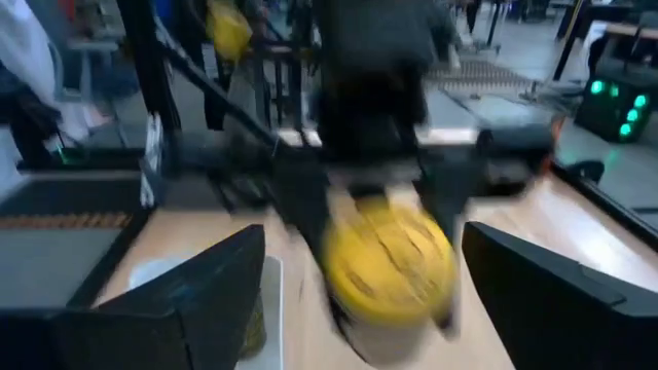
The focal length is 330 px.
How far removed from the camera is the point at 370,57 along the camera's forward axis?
5.48 inches

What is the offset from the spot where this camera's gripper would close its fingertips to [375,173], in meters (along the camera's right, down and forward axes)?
(0.016, -0.024, 0.073)

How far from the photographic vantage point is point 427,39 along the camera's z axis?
0.458 feet

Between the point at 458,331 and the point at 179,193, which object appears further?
the point at 179,193

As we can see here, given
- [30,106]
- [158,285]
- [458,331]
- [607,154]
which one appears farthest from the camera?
[607,154]

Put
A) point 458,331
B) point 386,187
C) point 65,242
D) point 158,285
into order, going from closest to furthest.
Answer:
point 158,285
point 386,187
point 458,331
point 65,242

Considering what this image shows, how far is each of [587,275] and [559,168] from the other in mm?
666

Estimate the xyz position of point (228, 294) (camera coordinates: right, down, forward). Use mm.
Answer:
(-23, 26, 79)

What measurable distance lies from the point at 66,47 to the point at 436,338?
10.074 ft

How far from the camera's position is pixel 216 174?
0.18 m

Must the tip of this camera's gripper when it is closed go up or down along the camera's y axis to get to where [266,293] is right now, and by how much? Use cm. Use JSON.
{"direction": "down", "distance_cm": 9.0}

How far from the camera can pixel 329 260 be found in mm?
137

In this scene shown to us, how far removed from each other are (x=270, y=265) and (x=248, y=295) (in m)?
0.24

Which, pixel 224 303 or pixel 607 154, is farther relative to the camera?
pixel 607 154

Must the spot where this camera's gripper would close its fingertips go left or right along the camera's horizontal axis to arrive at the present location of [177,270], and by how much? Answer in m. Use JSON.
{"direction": "left", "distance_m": 0.044}

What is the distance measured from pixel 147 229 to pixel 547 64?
4.68 m

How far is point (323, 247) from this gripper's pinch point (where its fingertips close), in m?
0.05

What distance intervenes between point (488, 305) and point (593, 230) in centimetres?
52.8

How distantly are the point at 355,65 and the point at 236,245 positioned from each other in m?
0.09

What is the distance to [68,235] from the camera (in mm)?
475

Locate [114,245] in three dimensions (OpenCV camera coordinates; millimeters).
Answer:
(-294, 85, 459)

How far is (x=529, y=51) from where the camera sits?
4.32 metres

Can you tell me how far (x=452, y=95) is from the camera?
137.47 inches

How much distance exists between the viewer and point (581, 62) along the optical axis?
3.35 metres

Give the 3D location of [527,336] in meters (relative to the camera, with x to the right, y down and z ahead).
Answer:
(0.047, 0.036, 0.077)

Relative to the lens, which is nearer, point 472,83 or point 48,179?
point 48,179

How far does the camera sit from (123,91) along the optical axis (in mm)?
2642
